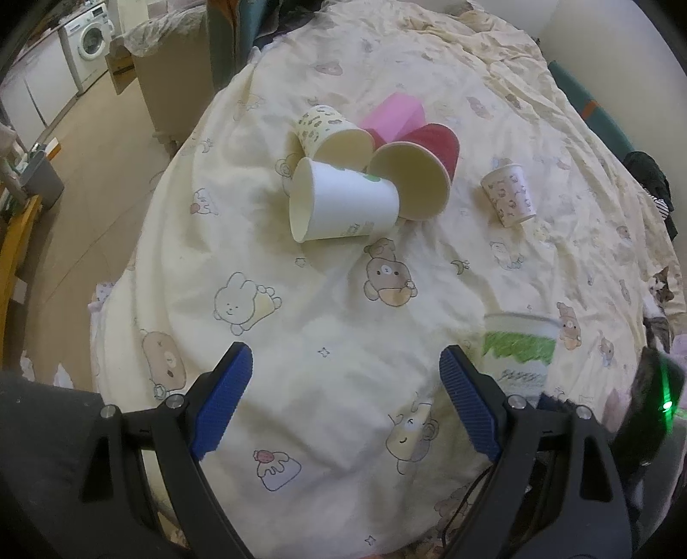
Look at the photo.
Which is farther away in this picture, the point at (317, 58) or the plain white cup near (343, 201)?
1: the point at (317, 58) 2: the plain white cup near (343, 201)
1
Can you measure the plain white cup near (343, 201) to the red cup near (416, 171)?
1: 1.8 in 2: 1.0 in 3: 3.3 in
3
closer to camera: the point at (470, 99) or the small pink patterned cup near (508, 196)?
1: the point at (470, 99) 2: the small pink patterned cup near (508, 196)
2
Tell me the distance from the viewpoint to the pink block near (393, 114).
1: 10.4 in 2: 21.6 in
1
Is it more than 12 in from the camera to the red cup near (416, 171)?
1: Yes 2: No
2
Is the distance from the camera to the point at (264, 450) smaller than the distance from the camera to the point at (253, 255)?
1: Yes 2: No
1
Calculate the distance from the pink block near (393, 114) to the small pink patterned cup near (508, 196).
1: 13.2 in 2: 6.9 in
2
